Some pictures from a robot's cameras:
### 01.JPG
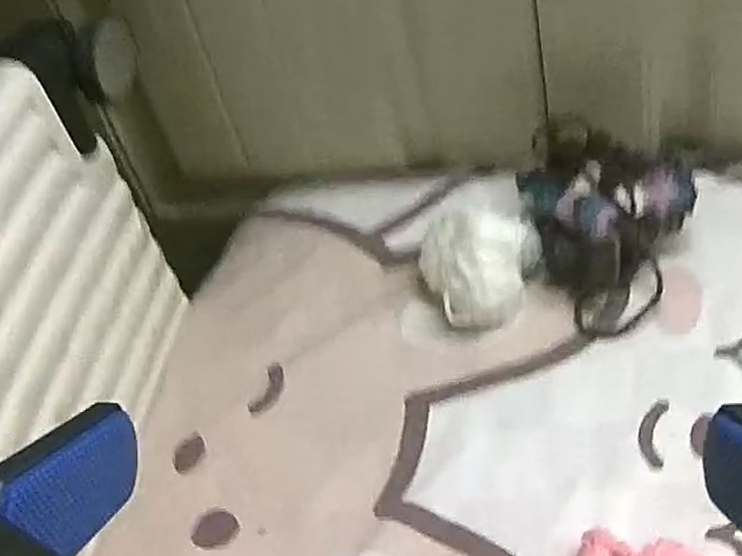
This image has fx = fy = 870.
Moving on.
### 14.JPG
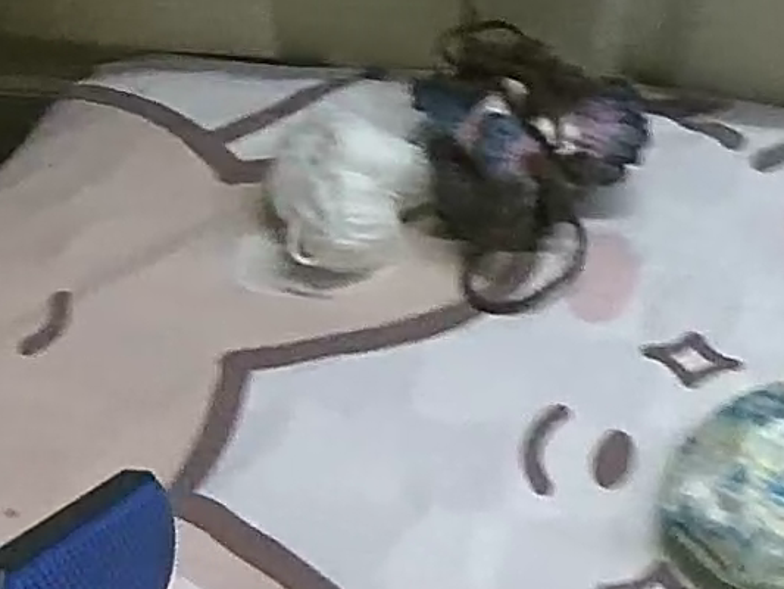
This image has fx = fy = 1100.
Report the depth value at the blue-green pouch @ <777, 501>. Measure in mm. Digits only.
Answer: 335
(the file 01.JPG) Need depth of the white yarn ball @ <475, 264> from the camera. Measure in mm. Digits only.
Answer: 436
